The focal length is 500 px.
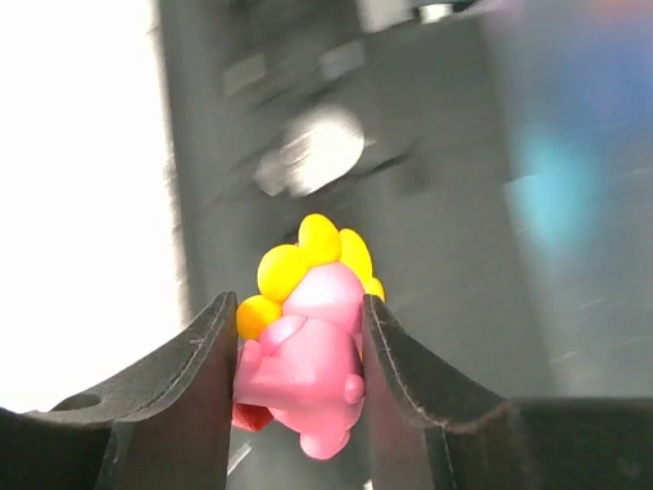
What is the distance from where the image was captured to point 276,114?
19.0 cm

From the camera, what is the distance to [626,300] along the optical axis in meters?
0.18

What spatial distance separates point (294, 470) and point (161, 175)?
0.12 metres

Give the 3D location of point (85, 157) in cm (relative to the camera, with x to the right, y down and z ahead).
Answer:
(-9.3, -3.4, 19.3)

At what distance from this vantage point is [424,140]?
0.19 metres

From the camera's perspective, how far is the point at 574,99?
192 mm

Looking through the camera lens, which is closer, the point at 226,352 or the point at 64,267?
the point at 226,352

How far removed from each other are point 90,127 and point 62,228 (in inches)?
1.61

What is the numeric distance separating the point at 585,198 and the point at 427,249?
0.06 m

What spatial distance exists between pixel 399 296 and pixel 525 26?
117 millimetres

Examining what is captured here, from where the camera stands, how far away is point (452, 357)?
0.18 metres

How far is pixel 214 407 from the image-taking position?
0.09 metres

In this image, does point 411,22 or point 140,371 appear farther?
point 411,22

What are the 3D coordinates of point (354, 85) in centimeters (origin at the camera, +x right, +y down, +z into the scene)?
(1.1, -6.1, 19.0)

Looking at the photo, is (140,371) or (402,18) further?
(402,18)

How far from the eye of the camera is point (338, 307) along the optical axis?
13.8cm

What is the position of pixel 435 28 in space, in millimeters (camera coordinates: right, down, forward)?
(42, -84, 194)

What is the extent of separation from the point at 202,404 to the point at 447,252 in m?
0.13

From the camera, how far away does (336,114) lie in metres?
0.19

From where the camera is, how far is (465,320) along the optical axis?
0.18 meters

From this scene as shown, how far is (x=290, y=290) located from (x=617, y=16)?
0.17 m
